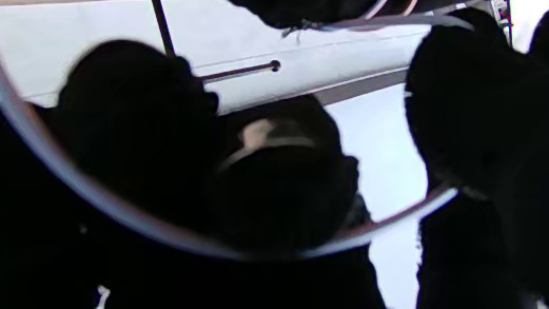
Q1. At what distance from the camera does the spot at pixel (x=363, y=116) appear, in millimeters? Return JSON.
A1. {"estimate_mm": 908}

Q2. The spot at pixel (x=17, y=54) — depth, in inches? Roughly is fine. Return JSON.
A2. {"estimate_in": 21}

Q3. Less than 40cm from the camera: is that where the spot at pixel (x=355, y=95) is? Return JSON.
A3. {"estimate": false}

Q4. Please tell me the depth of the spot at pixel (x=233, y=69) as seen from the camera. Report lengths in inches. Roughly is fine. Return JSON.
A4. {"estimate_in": 29}

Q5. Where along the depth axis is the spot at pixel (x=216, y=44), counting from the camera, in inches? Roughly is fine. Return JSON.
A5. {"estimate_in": 28}

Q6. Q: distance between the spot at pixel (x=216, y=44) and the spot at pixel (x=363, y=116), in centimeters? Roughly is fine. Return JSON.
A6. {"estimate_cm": 30}

